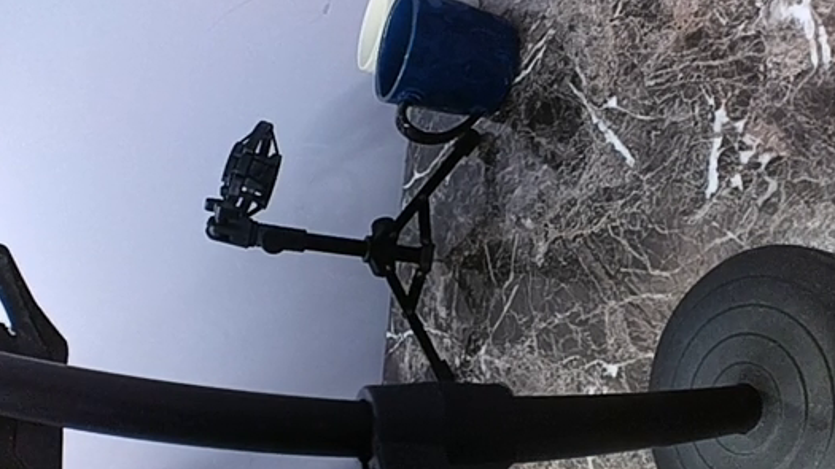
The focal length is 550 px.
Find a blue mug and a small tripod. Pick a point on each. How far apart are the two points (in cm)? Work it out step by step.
Blue mug: pixel (447, 53), depth ≈ 35.8 cm
Small tripod: pixel (248, 174), depth ≈ 44.3 cm
Difference in the image plane ≈ 18.0 cm
Depth difference = 44.3 - 35.8 = 8.5 cm
Straight-line distance = √(difference in the image plane² + depth difference²) = √(18.0² + 8.5²) = 19.9 cm
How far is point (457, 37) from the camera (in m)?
0.358
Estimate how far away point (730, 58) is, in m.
0.200
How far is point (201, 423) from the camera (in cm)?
8.9
